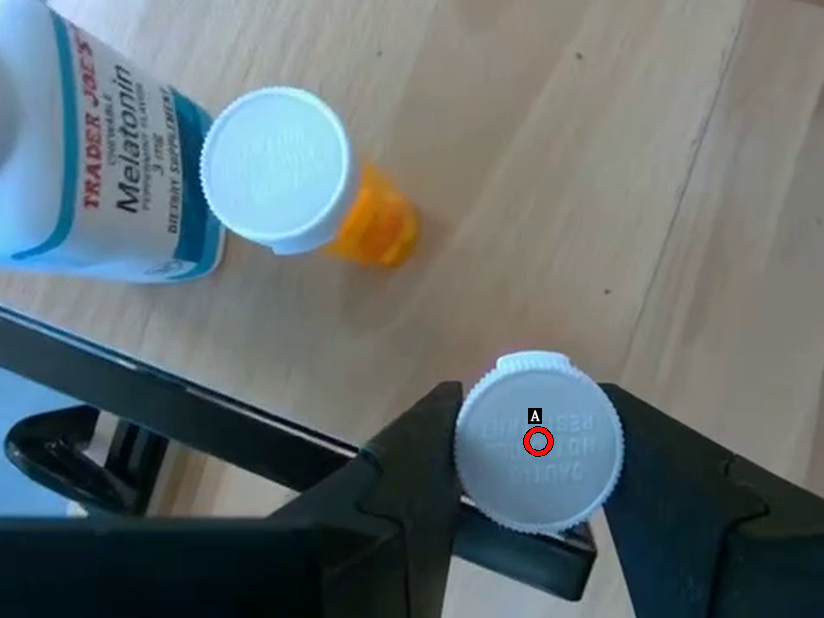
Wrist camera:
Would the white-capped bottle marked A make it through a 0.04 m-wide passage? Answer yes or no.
Yes

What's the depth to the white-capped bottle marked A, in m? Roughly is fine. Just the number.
0.09

